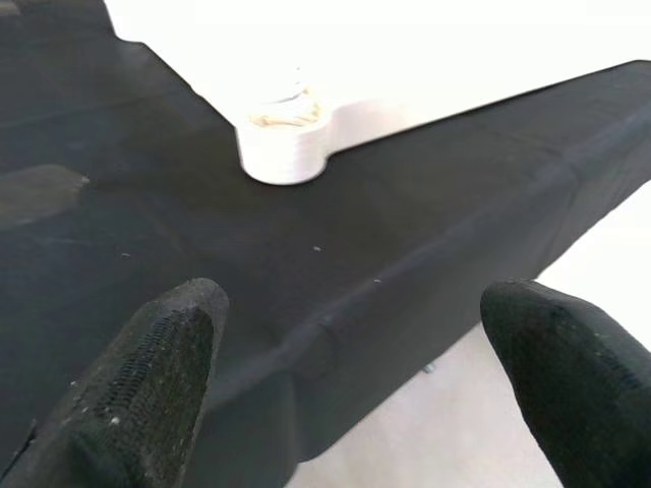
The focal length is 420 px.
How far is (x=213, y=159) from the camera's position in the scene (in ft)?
0.91

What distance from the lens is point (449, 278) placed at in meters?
0.24

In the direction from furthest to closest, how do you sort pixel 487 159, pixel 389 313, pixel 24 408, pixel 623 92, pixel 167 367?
pixel 623 92
pixel 487 159
pixel 389 313
pixel 24 408
pixel 167 367

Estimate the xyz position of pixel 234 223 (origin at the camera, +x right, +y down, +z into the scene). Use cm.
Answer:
(-5.2, -1.0, 23.1)

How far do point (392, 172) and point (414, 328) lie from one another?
0.10m

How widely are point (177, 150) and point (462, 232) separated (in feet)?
0.64

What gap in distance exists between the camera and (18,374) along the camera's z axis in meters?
0.16

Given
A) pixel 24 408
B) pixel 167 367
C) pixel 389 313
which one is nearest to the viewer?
pixel 167 367

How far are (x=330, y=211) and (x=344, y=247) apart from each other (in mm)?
30

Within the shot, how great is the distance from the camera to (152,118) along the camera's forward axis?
0.32m

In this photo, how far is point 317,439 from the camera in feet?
0.74

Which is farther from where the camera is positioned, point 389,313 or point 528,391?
point 389,313

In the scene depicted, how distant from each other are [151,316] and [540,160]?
0.986ft

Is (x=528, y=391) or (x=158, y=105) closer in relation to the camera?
(x=528, y=391)

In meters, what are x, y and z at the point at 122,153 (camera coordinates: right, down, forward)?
(-0.138, -0.060, 0.279)

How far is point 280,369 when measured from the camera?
0.18 m

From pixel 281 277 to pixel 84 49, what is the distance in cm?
38.7

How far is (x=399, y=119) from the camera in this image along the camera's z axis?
31.0 cm

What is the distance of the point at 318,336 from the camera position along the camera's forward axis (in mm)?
190

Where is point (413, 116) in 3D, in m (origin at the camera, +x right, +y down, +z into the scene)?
(0.066, -0.096, 0.317)

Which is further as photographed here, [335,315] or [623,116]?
[623,116]

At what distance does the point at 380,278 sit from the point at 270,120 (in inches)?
4.55

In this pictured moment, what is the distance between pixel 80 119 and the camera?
1.024ft
